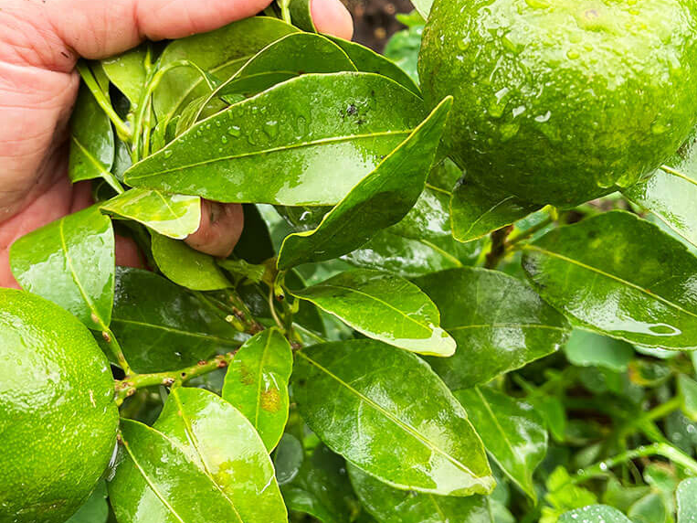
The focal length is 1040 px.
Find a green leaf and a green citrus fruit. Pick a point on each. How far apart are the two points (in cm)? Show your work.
Green leaf: pixel (288, 142), depth ≈ 25.1 cm
Green citrus fruit: pixel (564, 61), depth ≈ 22.3 cm
Difference in the image plane ≈ 6.2 cm
Depth difference = 25.1 - 22.3 = 2.8 cm
Straight-line distance = √(difference in the image plane² + depth difference²) = √(6.2² + 2.8²) = 6.8 cm
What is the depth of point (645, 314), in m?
0.27
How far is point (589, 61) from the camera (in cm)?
22.3
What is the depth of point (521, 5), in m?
0.23
